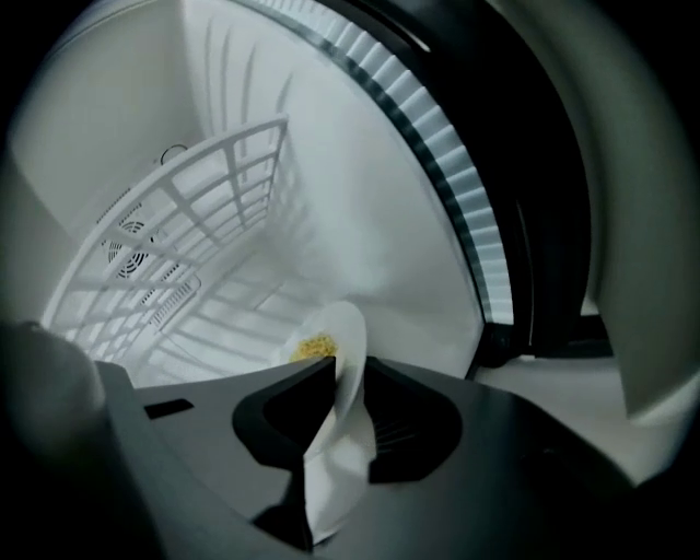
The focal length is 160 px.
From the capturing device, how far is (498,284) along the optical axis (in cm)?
7.2

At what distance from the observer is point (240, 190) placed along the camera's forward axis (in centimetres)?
10.3

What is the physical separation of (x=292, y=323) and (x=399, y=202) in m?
0.215

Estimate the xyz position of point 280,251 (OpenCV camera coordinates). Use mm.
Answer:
(-101, -39, 228)

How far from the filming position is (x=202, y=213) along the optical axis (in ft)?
0.287

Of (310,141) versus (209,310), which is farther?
(209,310)

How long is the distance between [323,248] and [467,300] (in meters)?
0.122

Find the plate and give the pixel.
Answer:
(331,435)

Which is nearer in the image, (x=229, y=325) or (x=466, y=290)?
(x=466, y=290)

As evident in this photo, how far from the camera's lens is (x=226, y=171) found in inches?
2.91

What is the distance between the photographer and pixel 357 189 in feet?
0.269

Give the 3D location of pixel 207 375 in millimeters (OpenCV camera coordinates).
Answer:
(-194, 133, 164)

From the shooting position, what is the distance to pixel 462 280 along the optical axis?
7.8cm

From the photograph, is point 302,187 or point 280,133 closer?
point 280,133

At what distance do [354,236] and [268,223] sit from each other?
15.2cm

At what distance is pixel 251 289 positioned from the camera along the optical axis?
205 mm

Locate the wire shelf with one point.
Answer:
[187, 209]

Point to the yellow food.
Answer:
(316, 349)

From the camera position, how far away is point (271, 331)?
0.704 feet
